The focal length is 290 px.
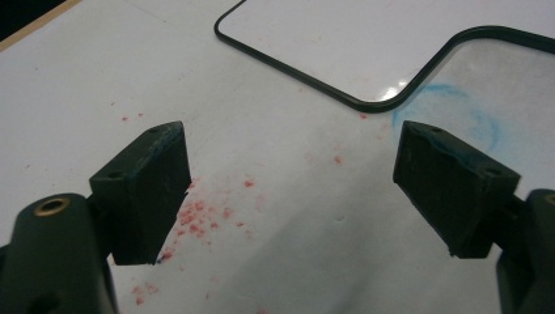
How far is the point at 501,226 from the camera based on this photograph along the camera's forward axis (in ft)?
0.264

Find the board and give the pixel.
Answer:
[367, 52]

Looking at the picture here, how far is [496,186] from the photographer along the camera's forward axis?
0.078 meters

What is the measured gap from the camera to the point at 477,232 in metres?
0.083
